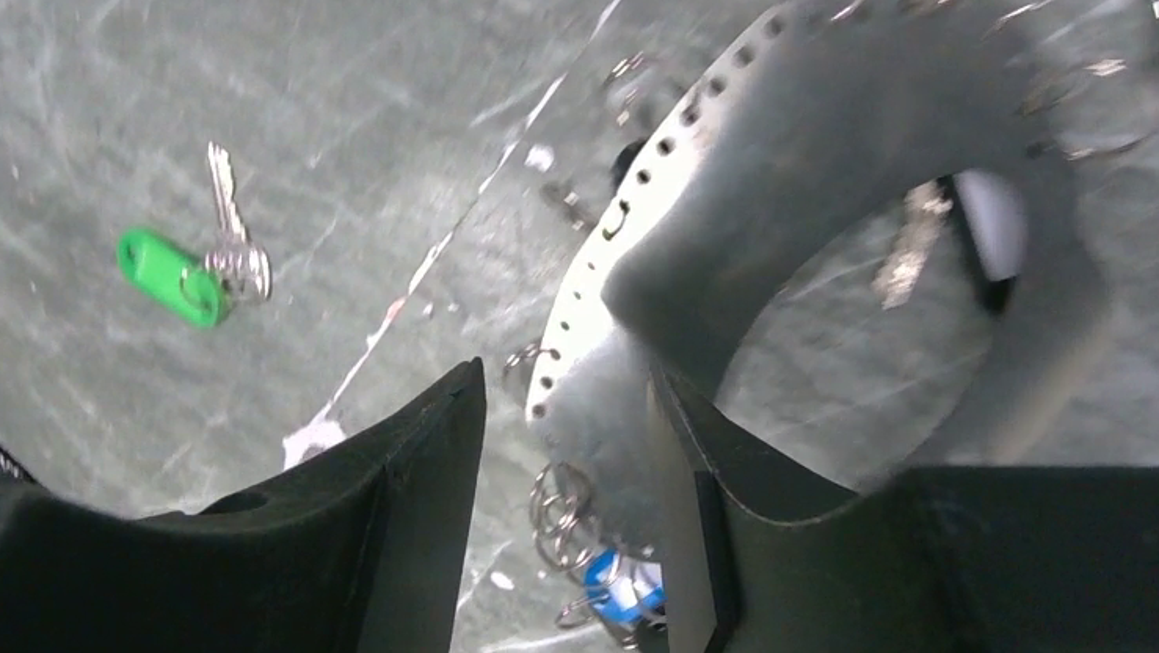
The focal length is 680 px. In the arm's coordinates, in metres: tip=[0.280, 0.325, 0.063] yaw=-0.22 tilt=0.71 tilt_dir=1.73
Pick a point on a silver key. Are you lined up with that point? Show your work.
Silver key: pixel (929, 204)
Where the gripper would land if it went straight down: (624, 323)
Gap right in the picture ≈ 0.076 m
Gap up in the picture ≈ 0.035 m
Picture right, in the arm's axes = (cos(yaw), sin(yaw)) = (cos(-0.22), sin(-0.22)) = (0.976, -0.218)
Picture up, in the arm's axes = (-sin(yaw), cos(yaw)) = (0.218, 0.976)
Move = gap right · picture right + gap up · picture up = 0.076 · (0.976, -0.218) + 0.035 · (0.218, 0.976) = (0.082, 0.018) m
Target = tip + move = (0.280, 0.325) + (0.082, 0.018) = (0.362, 0.343) m
Distance to move = √(0.082² + 0.018²) = 0.084 m
Lined up (within 0.02 m)? 0.084 ≥ 0.02, so no
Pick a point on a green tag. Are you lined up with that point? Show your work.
Green tag: pixel (162, 270)
Where the gripper would land if it went straight down: (624, 323)
Gap right in the picture ≈ -0.167 m
Gap up in the picture ≈ 0.007 m
Picture right, in the arm's axes = (cos(yaw), sin(yaw)) = (cos(-0.22), sin(-0.22)) = (0.976, -0.218)
Picture up, in the arm's axes = (-sin(yaw), cos(yaw)) = (0.218, 0.976)
Move = gap right · picture right + gap up · picture up = -0.167 · (0.976, -0.218) + 0.007 · (0.218, 0.976) = (-0.161, 0.043) m
Target = tip + move = (0.280, 0.325) + (-0.161, 0.043) = (0.119, 0.368) m
Distance to move = √((-0.161)² + 0.043²) = 0.167 m
Lined up (within 0.02 m)? 0.167 ≥ 0.02, so no
